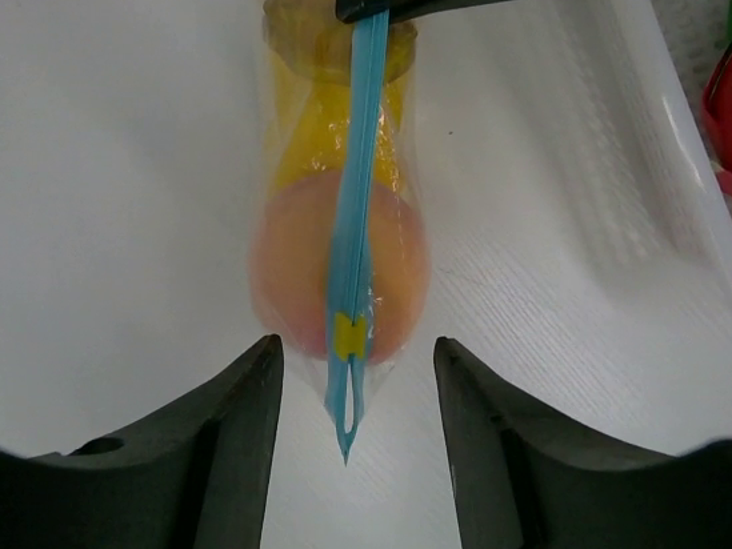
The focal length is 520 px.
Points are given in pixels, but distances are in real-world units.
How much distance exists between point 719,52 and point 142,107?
348 millimetres

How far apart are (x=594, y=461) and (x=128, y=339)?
321mm

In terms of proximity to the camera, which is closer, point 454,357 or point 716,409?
point 454,357

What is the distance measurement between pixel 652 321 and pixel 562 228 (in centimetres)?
7.9

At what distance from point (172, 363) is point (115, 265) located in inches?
2.82

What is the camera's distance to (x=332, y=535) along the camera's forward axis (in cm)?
32.6

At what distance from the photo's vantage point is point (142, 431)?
0.265 feet

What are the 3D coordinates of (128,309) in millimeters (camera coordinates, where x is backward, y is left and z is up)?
(-329, 151, -23)

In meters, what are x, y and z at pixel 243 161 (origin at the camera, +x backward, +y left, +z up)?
(-0.323, 0.076, 0.070)

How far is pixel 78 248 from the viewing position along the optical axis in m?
0.330

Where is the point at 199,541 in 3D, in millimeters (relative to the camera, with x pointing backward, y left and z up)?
(-71, 23, -37)

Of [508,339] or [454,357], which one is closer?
[454,357]

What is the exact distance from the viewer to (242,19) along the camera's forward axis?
32.0 cm

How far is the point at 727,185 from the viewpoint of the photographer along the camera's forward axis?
0.266 metres

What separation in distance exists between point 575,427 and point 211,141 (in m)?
0.292

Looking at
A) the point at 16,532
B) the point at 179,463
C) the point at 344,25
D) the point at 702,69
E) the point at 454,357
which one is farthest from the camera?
the point at 702,69

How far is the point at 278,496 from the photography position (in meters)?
0.327

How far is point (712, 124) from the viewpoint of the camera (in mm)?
266

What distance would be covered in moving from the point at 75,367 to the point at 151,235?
0.099m

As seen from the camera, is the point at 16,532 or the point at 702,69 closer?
the point at 16,532

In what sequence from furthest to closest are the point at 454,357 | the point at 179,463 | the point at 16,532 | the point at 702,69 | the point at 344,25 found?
the point at 702,69 > the point at 344,25 > the point at 454,357 > the point at 179,463 > the point at 16,532

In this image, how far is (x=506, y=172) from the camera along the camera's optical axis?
1.032ft

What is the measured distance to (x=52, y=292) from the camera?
33.2cm
